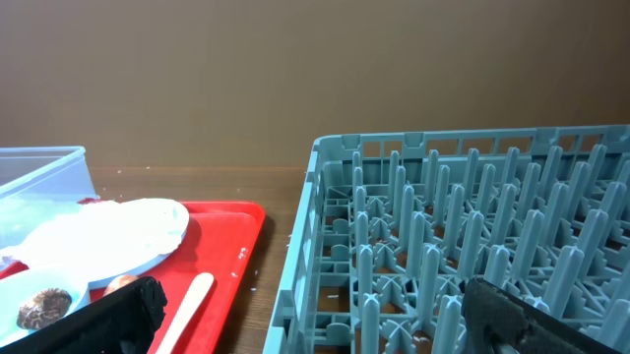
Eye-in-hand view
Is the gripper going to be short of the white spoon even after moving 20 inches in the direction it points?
No.

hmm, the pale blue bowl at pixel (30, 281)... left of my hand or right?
left

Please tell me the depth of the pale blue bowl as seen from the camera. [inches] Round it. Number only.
13

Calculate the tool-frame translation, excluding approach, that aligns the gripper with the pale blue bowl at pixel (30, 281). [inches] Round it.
left by 11; down by 6

